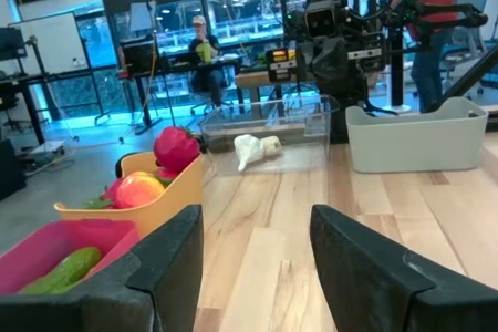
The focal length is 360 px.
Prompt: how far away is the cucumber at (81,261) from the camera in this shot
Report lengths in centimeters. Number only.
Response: 38.2

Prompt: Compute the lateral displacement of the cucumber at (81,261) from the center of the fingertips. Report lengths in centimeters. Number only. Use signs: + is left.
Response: 16.3

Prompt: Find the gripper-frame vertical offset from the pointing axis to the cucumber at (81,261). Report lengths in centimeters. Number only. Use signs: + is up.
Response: -17.6

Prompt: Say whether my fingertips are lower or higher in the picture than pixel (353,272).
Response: higher

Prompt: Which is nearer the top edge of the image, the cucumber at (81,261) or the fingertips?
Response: the fingertips

